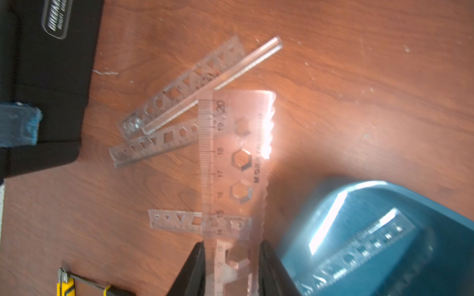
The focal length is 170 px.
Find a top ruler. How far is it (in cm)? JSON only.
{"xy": [226, 63], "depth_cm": 21.6}
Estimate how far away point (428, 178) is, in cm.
18.2
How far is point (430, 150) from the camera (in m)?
0.179
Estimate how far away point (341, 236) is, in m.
0.210
